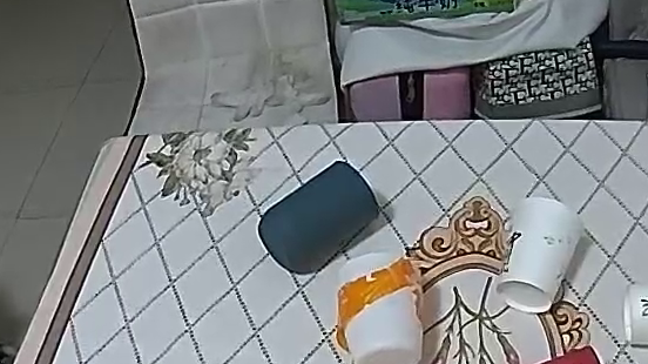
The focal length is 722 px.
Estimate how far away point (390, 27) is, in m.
1.329
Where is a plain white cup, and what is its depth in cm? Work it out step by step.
Location: (541, 254)
Opposite edges: (526, 313), (558, 201)
Apparent size = sqrt((558 - 526)**2 + (313 - 201)**2) = 116 px
Actual size ~ 10.9 cm
Depth = focal length * actual size / apparent size = 722 * 10.9 / 116 = 67.8 cm
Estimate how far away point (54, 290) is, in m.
0.738
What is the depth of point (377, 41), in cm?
134.4
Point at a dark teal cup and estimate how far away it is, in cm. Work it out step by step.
Location: (318, 216)
Opposite edges: (270, 256), (371, 184)
Apparent size = sqrt((371 - 270)**2 + (256 - 184)**2) = 124 px
Actual size ~ 12.1 cm
Depth = focal length * actual size / apparent size = 722 * 12.1 / 124 = 70.5 cm
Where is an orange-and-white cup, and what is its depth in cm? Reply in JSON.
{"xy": [382, 310], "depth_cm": 60.8}
